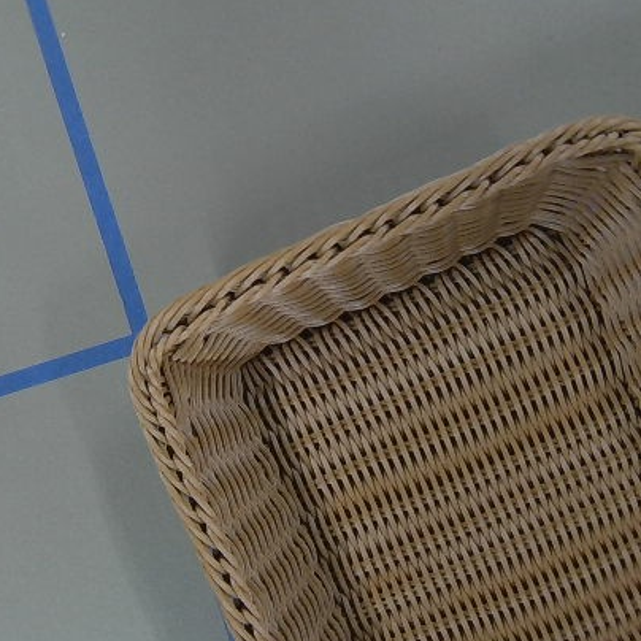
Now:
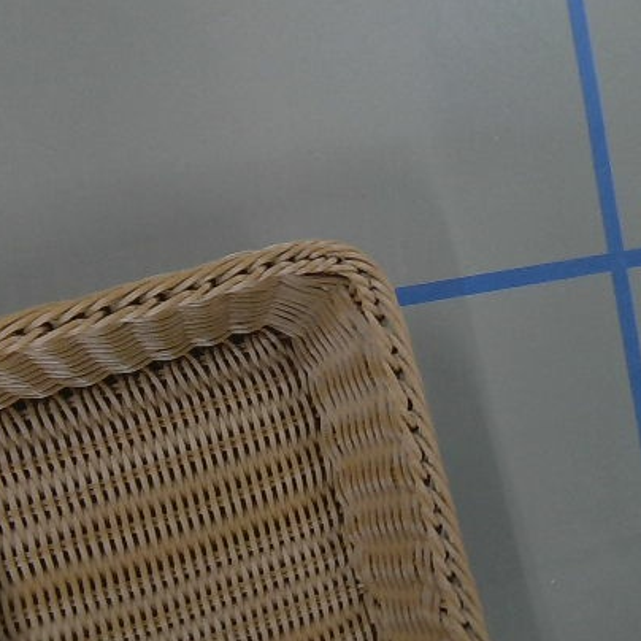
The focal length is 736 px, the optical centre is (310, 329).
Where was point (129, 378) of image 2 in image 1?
[403, 295]
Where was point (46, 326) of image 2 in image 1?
[337, 247]
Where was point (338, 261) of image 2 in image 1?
[620, 134]
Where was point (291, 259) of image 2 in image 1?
[569, 141]
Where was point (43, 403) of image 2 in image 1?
[327, 329]
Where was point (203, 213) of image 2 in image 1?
[449, 121]
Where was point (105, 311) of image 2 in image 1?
[389, 225]
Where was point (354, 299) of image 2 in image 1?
[639, 173]
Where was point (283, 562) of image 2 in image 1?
[583, 460]
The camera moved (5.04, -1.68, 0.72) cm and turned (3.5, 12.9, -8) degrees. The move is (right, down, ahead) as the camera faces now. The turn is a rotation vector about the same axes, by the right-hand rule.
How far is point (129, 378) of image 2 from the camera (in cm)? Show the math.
Match in image 1: (403, 295)
Lens distortion: small
Corrected for the turn = (403, 295) rotated by (-3.5, -12.9, 8) degrees = (238, 342)
Shift in x = 238 - 129 = 109 px
Pixels from centre = 238 - 310 = -72 px
Depth = (focal length * move right - pixels from centre * move ahead) / shift = (736 * 5.04 - (-72) * 0.72) / 109 = (3709.44 - (-51.84)) / 109 = 3761.28 / 109 = 34.5 cm
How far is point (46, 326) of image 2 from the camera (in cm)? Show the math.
Match in image 1: (337, 247)
Lens distortion: small
Corrected for the turn = (337, 247) rotated by (-3.5, -12.9, 8) degrees = (179, 284)
Shift in x = 179 - 46 = 133 px
Pixels from centre = 179 - 310 = -131 px
Depth = (focal length * move right - pixels from centre * move ahead) / shift = (736 * 5.04 - (-131) * 0.72) / 133 = (3709.44 - (-94.32)) / 133 = 3803.76 / 133 = 28.6 cm
